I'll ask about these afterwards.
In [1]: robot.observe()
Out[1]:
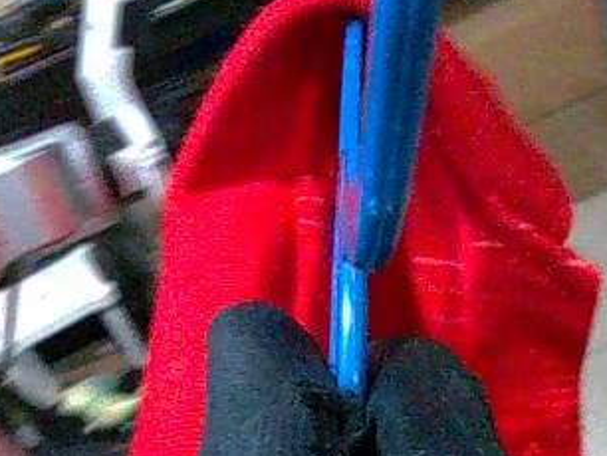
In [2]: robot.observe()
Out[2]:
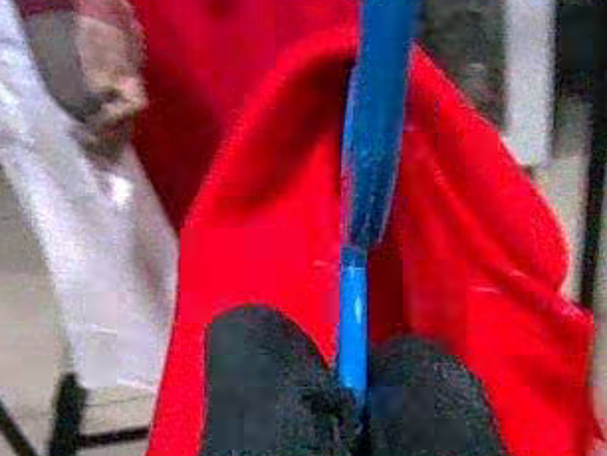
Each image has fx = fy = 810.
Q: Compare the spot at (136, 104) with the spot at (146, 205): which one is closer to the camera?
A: the spot at (136, 104)
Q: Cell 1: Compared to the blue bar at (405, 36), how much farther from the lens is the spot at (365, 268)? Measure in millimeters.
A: 24 mm
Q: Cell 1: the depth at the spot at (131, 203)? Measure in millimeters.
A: 390 mm
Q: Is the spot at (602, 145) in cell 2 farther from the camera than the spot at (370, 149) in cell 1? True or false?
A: true
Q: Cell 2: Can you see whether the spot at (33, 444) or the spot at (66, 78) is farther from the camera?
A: the spot at (33, 444)
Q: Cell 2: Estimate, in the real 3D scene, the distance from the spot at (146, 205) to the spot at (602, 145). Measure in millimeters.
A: 426 mm
